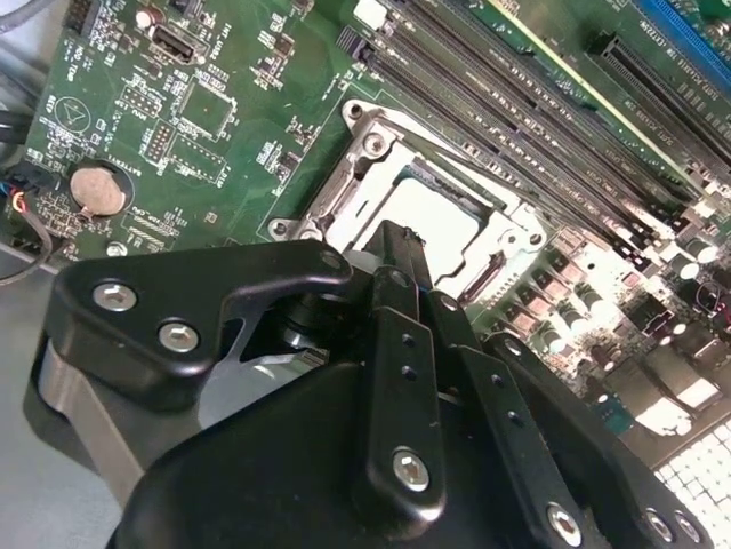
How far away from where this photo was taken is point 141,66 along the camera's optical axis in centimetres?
16.0

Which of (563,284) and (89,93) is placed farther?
(563,284)

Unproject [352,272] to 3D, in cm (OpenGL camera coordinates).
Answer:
(-0.3, 0.0, -11.7)

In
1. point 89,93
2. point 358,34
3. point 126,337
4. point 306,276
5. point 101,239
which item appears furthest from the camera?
point 101,239

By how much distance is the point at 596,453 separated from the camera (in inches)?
3.57

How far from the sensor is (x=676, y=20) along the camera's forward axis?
15.1 centimetres

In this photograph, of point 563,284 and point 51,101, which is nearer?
point 51,101

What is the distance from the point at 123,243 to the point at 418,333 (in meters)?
0.152

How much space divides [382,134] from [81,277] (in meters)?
0.123

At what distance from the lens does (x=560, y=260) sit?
205 mm

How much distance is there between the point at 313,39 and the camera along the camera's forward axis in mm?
158

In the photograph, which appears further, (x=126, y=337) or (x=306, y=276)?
(x=306, y=276)

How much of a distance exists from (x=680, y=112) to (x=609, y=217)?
4.7 cm

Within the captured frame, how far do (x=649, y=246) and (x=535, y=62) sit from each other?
9.2cm

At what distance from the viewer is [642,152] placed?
0.563 feet

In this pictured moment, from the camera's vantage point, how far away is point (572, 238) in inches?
7.92

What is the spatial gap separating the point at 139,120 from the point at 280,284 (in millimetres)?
115

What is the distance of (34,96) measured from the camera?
0.175 m

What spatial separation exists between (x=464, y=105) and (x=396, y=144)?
2.9 centimetres

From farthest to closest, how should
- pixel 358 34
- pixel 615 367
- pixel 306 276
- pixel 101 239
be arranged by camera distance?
pixel 615 367, pixel 101 239, pixel 358 34, pixel 306 276

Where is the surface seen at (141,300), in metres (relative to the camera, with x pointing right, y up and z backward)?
(-0.036, -0.005, -0.073)

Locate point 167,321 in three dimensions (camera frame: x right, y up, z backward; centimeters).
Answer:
(-3.1, -0.8, -7.2)

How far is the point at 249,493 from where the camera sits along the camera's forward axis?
2.24 inches
